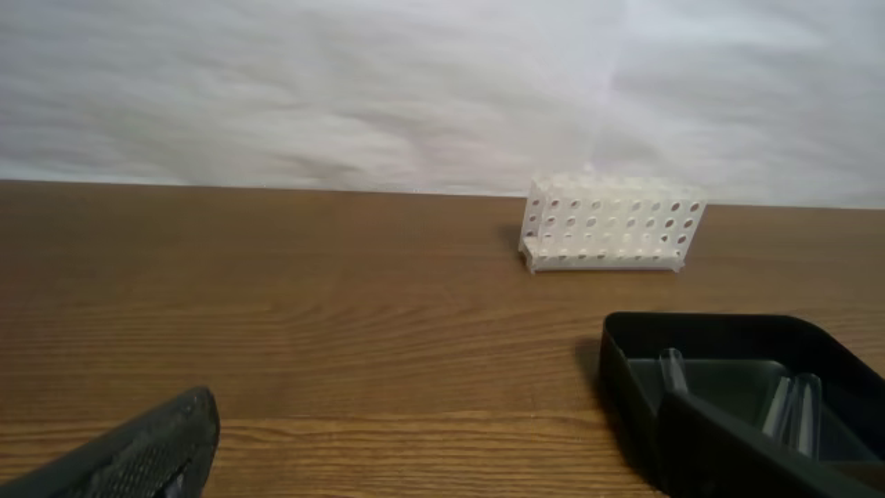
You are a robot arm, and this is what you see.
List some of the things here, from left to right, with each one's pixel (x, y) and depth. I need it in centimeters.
1. clear test tube: [671, 360]; 36.2 cm
2. black plastic tray: [736, 363]; 37.1 cm
3. clear test tube: [776, 421]; 32.1 cm
4. clear test tube: [804, 433]; 31.3 cm

